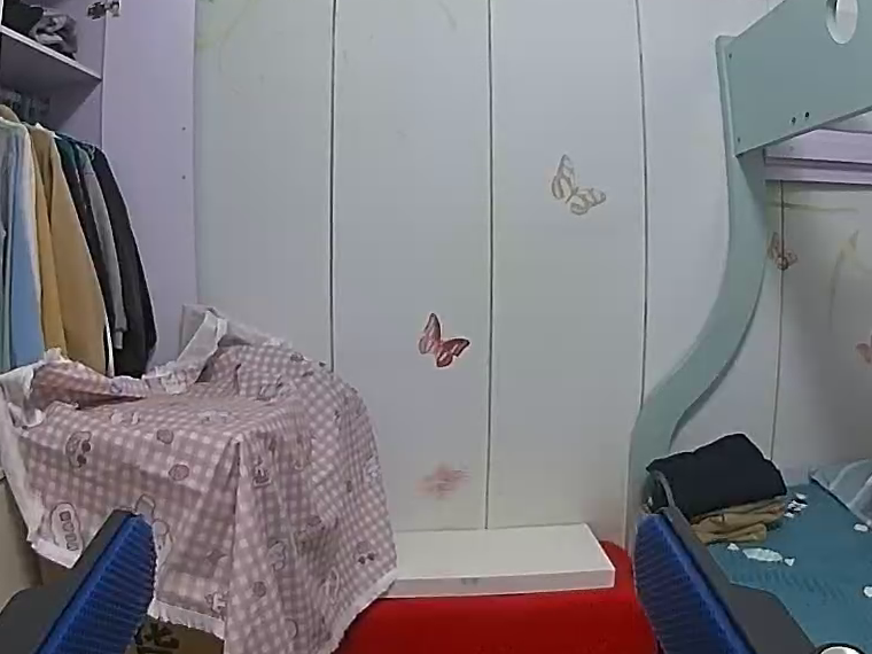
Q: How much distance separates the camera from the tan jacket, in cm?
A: approx. 137 centimetres
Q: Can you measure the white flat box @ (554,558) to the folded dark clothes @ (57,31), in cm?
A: approx. 180 centimetres
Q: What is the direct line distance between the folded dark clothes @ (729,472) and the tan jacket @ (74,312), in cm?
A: approx. 154 centimetres
